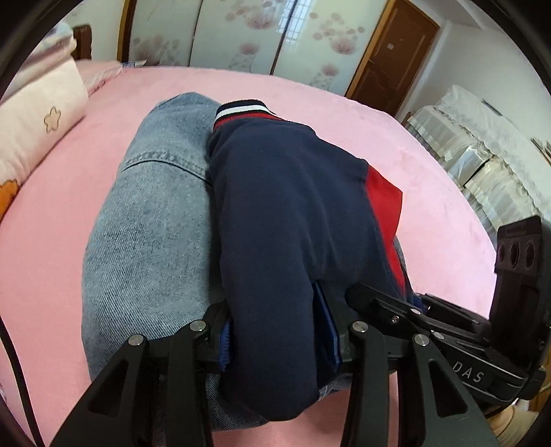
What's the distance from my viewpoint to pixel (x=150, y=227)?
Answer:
4 inches or so.
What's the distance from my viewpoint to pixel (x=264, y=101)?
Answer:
24 inches or so.
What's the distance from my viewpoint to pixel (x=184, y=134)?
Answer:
6 inches or so.
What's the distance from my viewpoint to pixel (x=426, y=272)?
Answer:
12 inches or so.
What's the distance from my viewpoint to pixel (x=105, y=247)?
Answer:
3 inches or so.
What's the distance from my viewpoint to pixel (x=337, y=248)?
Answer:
4 inches or so.
